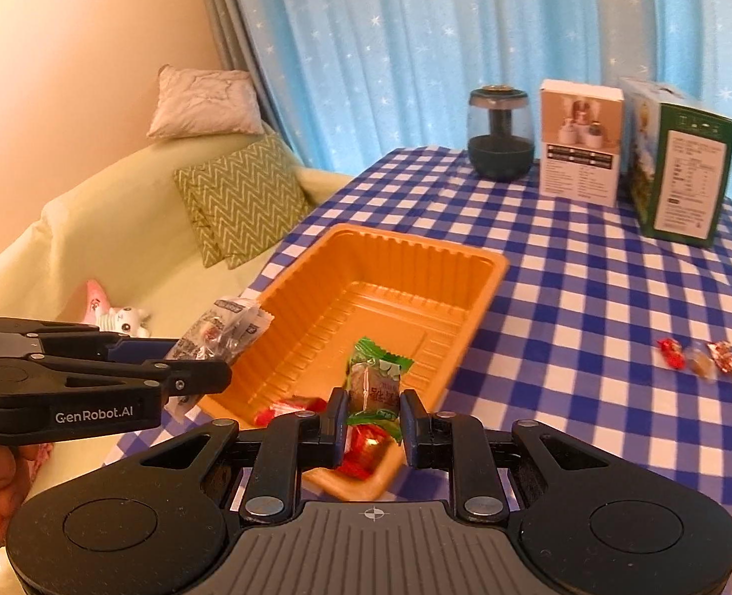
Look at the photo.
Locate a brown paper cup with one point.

I don't see the brown paper cup anywhere in the frame.

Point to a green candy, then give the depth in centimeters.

(374, 387), 13.9 centimeters

